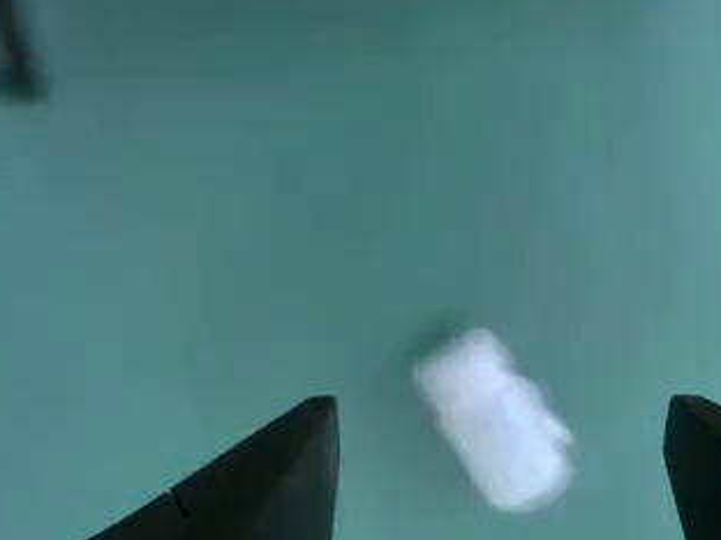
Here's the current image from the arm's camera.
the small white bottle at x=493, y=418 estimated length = 3 inches
